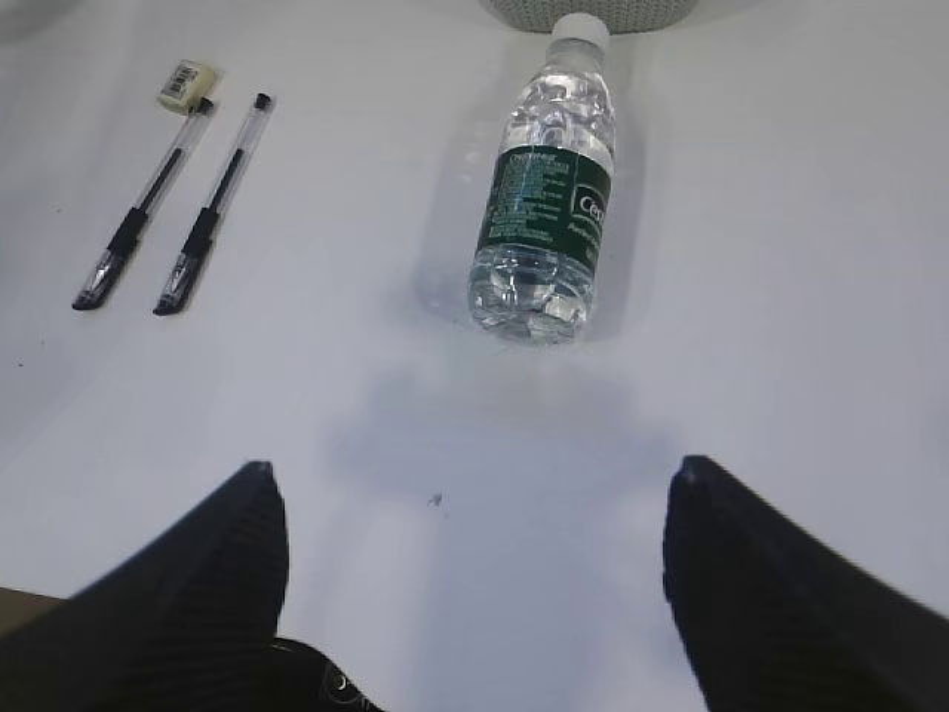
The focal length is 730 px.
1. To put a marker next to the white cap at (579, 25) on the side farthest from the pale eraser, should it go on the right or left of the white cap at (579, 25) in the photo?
right
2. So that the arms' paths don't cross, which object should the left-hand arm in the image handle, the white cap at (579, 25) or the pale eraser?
the pale eraser
